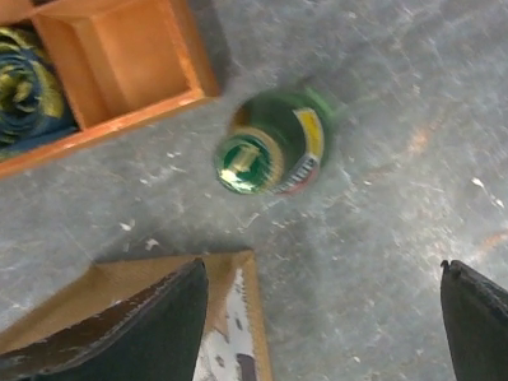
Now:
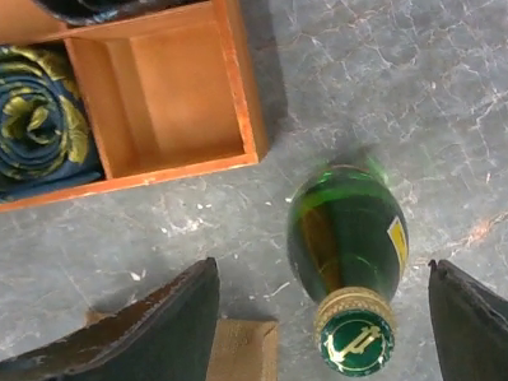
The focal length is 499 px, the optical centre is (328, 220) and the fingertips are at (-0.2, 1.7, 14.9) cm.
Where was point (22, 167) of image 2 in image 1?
[14, 133]
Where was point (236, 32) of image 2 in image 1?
out of view
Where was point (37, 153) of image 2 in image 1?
[25, 120]
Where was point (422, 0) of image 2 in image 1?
out of view
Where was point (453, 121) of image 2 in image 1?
[376, 44]
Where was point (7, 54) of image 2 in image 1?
out of view
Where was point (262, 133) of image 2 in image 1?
[210, 77]
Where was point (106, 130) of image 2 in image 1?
[77, 90]
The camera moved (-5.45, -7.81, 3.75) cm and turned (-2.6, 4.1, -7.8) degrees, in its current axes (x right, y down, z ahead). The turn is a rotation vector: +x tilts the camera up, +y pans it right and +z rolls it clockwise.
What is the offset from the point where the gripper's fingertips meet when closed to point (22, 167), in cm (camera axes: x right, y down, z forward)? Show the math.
Match in image 1: (14, 133)
Lens distortion: small
With the camera's turn undone = (14, 133) rotated by (2.6, -4.1, 7.8) degrees = (-25, 58)
Parallax in y = 58 - 167 = -109 px
Pixels from centre = 58 - 220 = -162 px
Depth = (focal length * move down - pixels from centre * move ahead) / parallax = (499 * (-7.81) - (-162) * 3.75) / (-109) = (-3897.19 - (-607.5)) / (-109) = -3289.69 / (-109) = 30.2 cm
Right of the camera: about -18.8 cm
Down from the camera: about -3.3 cm
From the fingertips = (right, down, depth) - fingertips = (-18.8, -3.3, 30.2) - (-0.2, 1.7, 14.9) = (-18.6, -5.0, 15.3) cm
Between the fingers? no
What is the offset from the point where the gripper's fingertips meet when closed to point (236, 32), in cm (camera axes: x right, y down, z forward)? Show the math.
Match in image 1: out of view, so can't triangulate
Depth by eye: about 28.4 cm
Right of the camera = (x - centre x) * depth / focal length = (236 - 328) * 28.4 / 499 = -5.2 cm
Down from the camera = (y - centre y) * depth / focal length = (32 - 220) * 28.4 / 499 = -10.7 cm
From the fingertips = (right, down, depth) - fingertips = (-5.2, -10.7, 28.4) - (-0.2, 1.7, 14.9) = (-5.0, -12.4, 13.5) cm
Between the fingers? no
